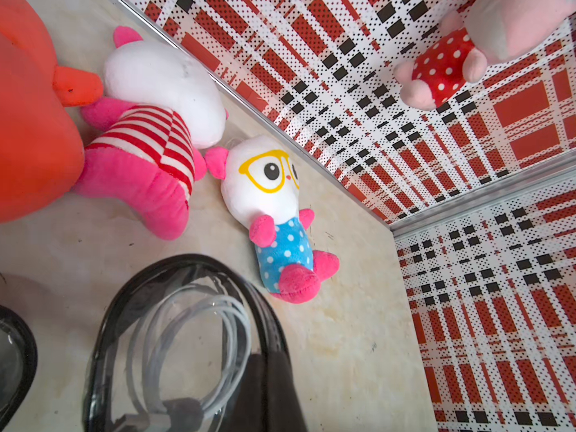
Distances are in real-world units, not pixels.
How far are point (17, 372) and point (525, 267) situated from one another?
2.721ft

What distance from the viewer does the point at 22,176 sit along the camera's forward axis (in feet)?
0.463

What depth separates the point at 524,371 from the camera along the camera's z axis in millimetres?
581

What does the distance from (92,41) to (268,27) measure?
0.844ft

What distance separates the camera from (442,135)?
24.05 inches

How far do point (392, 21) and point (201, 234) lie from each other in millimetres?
413

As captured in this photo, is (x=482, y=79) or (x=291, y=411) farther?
(x=482, y=79)

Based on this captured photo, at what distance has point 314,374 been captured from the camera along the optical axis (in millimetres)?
369

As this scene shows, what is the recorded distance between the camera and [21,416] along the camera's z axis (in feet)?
0.526

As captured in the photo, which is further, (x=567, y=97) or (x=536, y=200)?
(x=536, y=200)

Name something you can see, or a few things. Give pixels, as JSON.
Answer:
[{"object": "black oval zip case", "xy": [106, 352]}, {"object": "coiled white cable", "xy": [228, 335]}]

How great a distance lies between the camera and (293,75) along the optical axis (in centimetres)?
50.6

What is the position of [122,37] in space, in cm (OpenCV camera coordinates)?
(-17.4, -17.5, 27.1)

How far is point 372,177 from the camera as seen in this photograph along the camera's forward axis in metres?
0.713

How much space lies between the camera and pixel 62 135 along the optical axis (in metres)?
0.162

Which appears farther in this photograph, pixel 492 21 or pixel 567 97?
pixel 567 97

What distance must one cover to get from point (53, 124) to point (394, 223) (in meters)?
0.832

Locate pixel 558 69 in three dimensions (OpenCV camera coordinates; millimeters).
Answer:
(445, -228, 496)
